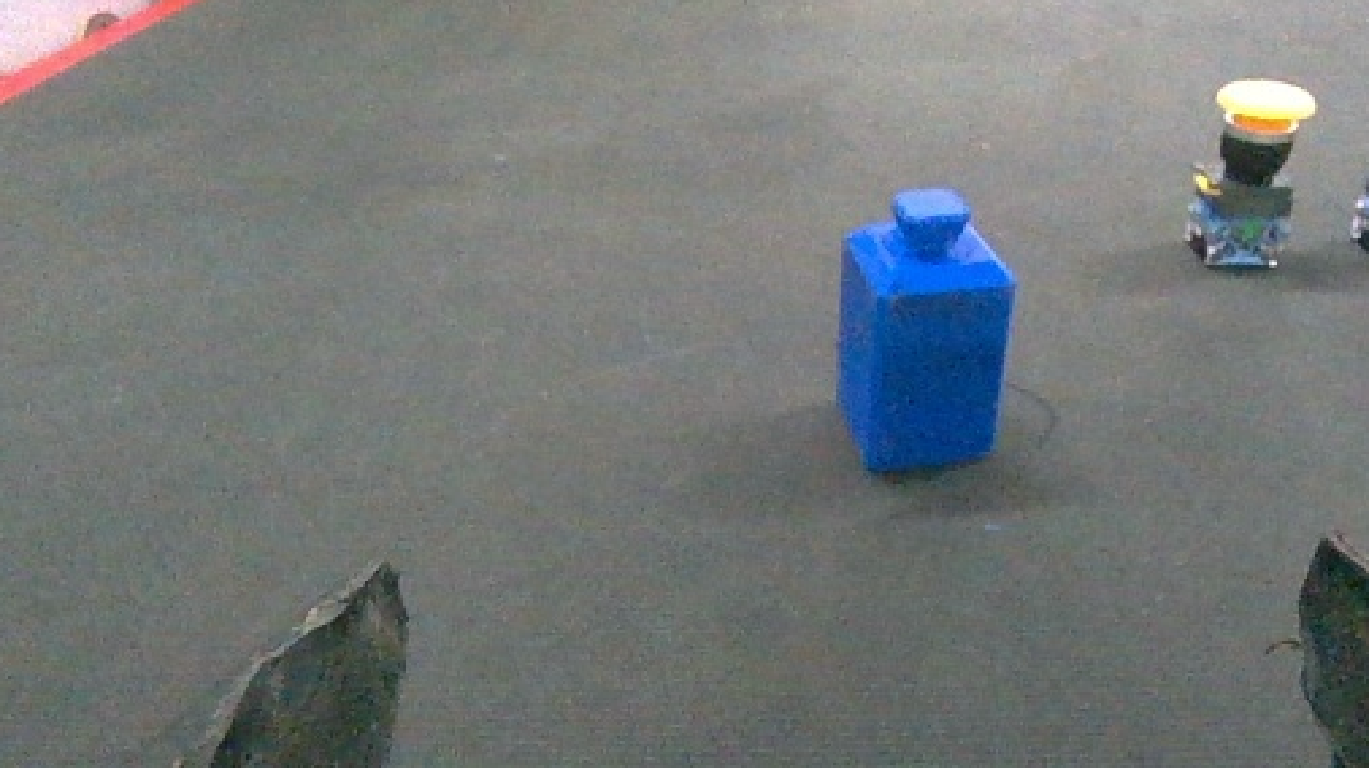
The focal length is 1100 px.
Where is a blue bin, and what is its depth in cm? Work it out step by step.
Location: (926, 293)
Edges: (927, 190), (927, 466)
Apparent size = 466 - 190 = 276 px
Real size ≈ 9.4 cm
Depth = focal length · real size / apparent size = 1100 · 9.4 / 276 = 37.5 cm
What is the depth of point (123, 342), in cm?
46.2
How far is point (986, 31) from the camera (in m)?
0.878
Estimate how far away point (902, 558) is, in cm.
34.2
